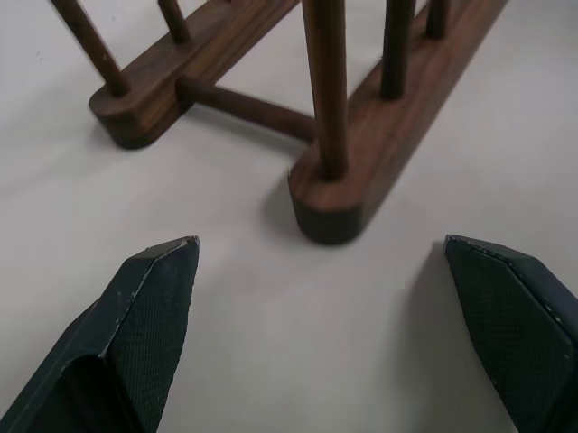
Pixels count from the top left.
- the wooden dish rack at pixel column 335, row 171 camera depth (cm): 9.8
- nearer the camera, the point at column 170, row 224 or the point at column 326, row 159: point at column 326, row 159
- true distance the wooden dish rack at pixel column 335, row 171 to the point at column 328, row 282 (cm): 3.2
- farther target (the point at column 255, row 22, the point at column 379, row 410): point at column 255, row 22
- deeper object, the point at column 416, row 31 vs the point at column 328, row 282: point at column 416, row 31
